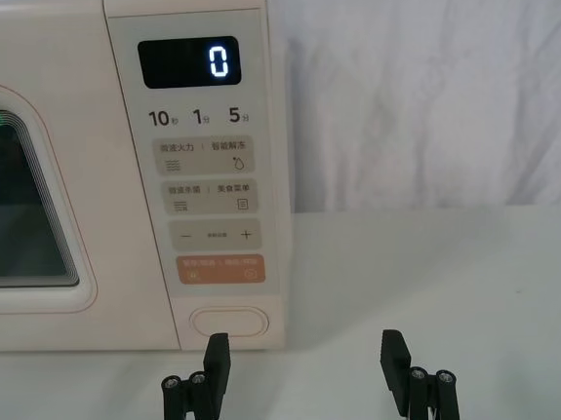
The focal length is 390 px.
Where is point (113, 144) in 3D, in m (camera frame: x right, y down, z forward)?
(-0.096, -0.038, 0.223)

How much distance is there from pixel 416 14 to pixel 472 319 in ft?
1.254

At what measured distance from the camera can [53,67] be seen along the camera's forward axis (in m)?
0.206

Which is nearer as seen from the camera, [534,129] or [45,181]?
[45,181]

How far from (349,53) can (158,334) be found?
0.417m

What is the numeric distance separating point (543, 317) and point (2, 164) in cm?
42.6

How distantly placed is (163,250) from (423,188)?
0.457 metres

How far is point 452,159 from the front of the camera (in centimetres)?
57.2

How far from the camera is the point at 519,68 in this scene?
515 millimetres

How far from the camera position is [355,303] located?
353 millimetres

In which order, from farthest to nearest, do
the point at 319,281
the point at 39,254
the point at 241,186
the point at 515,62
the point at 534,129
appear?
1. the point at 534,129
2. the point at 515,62
3. the point at 319,281
4. the point at 39,254
5. the point at 241,186

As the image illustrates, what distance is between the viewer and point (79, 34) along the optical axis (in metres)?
0.198

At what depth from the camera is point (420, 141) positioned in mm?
561

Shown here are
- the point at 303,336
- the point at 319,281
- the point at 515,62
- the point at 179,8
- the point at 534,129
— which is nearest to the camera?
the point at 179,8

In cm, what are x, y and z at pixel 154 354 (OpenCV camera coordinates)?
(-10.1, 11.6, 30.7)

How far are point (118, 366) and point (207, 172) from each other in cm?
18.0

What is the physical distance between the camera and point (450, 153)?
569 millimetres

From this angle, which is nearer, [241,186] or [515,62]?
[241,186]

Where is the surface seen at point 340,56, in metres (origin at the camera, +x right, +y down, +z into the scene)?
(0.081, -0.205, 0.511)

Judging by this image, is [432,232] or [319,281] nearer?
[319,281]

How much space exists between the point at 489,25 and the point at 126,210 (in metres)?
0.506

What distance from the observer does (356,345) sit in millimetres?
307

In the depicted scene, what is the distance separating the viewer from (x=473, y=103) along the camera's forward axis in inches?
21.12
